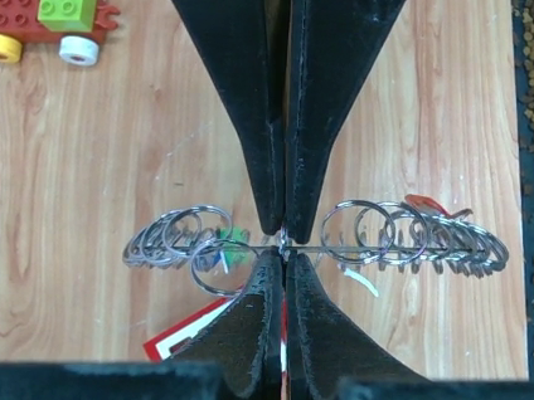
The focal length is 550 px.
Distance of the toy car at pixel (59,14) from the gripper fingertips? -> 31.7 centimeters away.
